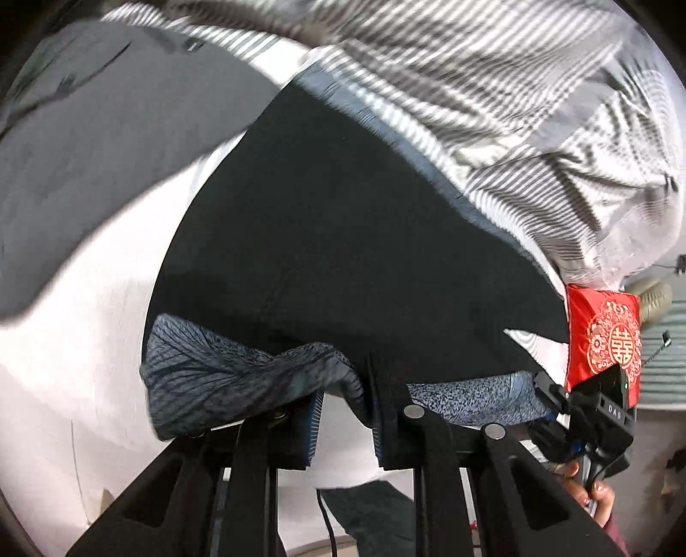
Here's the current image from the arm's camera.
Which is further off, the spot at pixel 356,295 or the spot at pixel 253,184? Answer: spot at pixel 356,295
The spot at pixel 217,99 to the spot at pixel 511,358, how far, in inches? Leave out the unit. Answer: 18.2
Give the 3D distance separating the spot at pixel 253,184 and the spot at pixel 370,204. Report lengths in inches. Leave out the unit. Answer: 3.9
